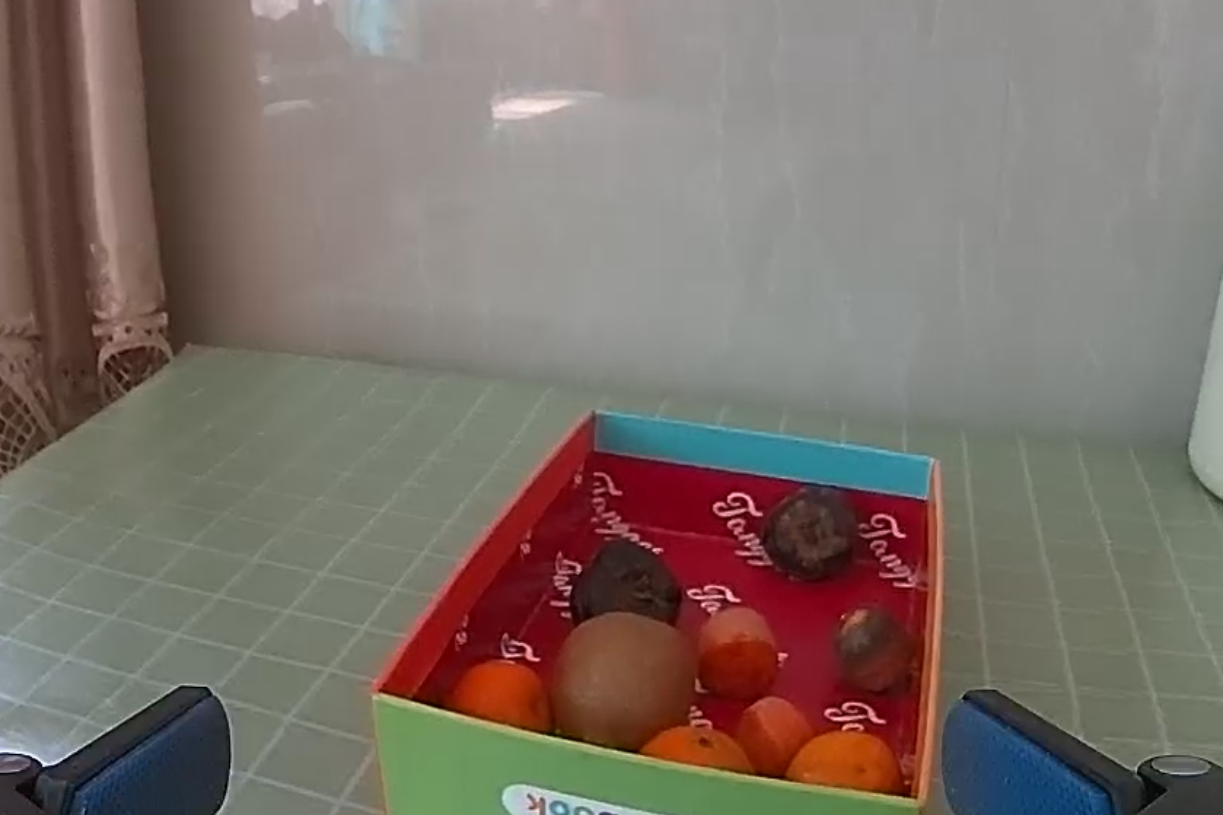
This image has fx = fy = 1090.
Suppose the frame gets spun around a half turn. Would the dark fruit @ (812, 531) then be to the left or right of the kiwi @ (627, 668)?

left

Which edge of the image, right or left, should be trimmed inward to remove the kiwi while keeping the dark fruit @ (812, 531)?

left

